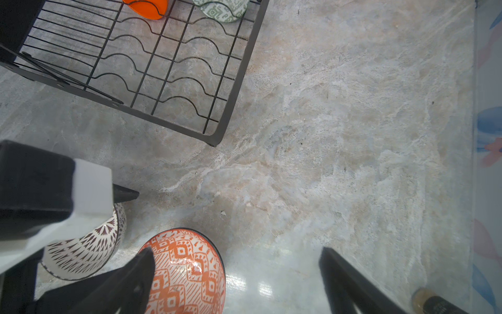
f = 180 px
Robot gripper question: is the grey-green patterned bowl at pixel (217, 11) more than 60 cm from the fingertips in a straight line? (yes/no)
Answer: No.
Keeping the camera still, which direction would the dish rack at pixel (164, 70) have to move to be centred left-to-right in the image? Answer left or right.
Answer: Right.
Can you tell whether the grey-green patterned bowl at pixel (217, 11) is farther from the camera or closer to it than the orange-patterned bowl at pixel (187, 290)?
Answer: Farther.
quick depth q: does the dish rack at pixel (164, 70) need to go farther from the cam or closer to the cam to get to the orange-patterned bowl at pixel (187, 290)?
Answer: Closer.
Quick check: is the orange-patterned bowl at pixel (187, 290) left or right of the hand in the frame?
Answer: Left.
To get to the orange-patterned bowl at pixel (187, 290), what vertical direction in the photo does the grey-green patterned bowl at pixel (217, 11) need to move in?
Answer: Down.
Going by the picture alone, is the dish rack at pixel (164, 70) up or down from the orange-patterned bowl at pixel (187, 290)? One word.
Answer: Up.
